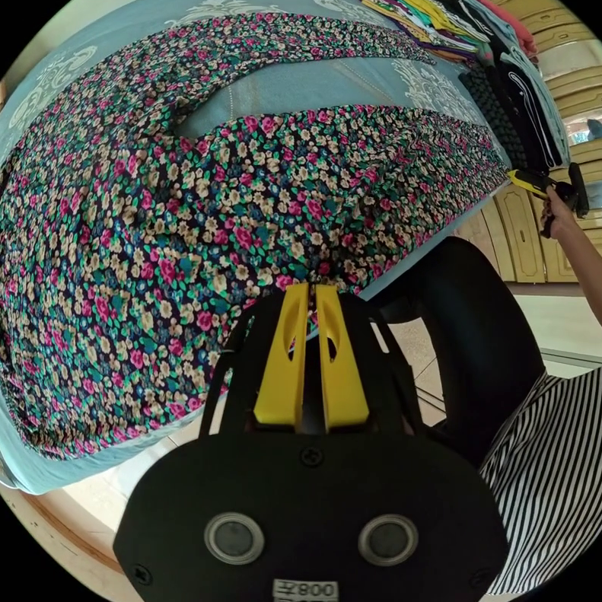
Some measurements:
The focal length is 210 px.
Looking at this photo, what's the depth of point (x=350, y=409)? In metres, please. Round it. 0.06 m.
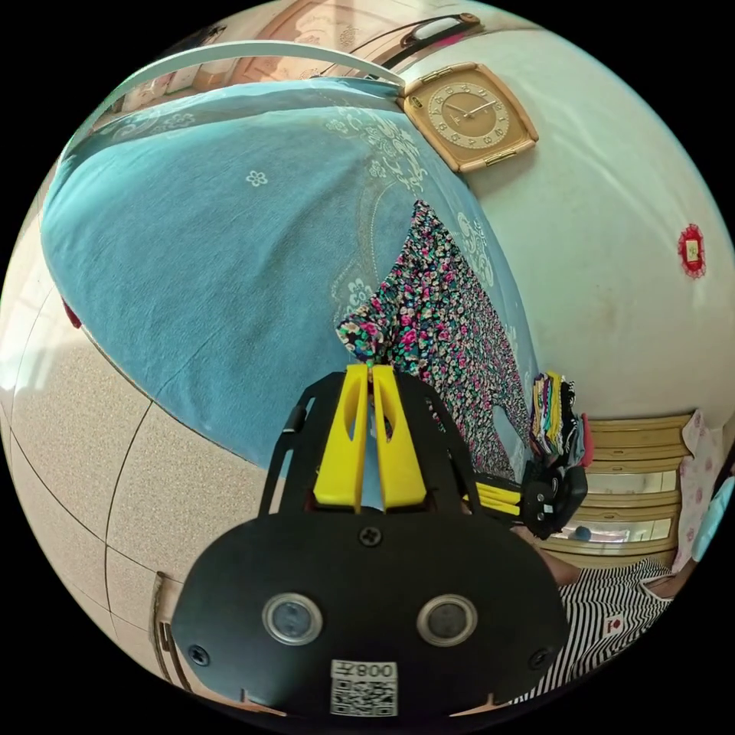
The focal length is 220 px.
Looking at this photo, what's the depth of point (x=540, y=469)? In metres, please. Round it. 1.13 m.
